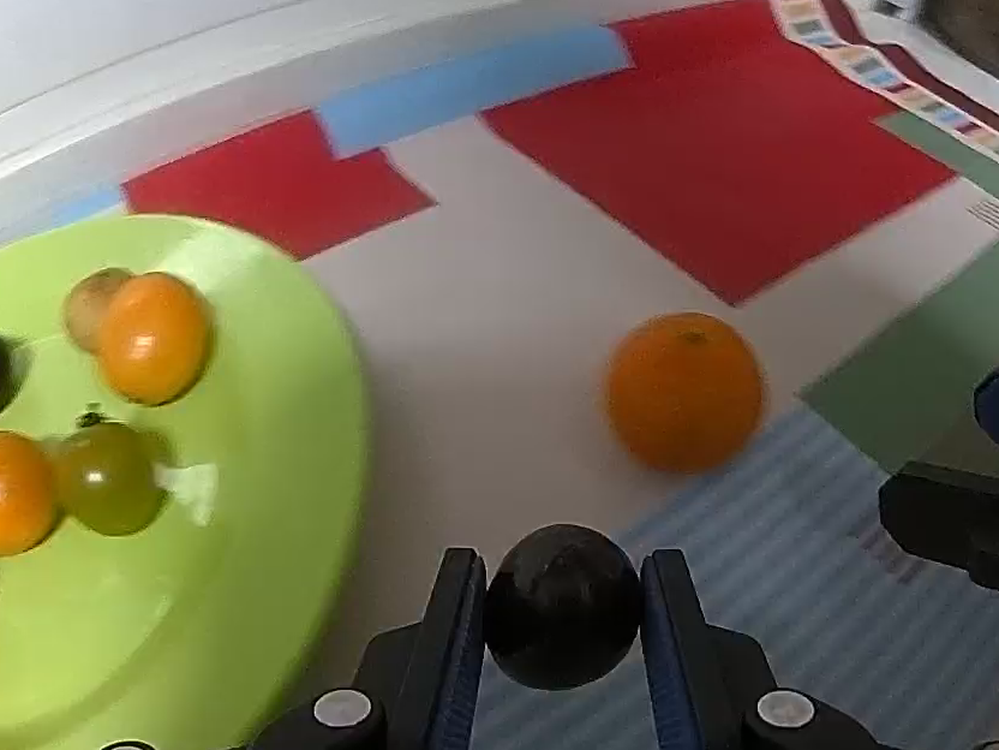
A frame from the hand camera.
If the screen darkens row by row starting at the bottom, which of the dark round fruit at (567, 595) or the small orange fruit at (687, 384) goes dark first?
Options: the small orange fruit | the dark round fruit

the dark round fruit

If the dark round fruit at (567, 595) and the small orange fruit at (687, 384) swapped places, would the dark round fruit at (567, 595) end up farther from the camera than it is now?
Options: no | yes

yes

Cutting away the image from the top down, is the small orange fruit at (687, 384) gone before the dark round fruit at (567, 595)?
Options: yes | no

yes

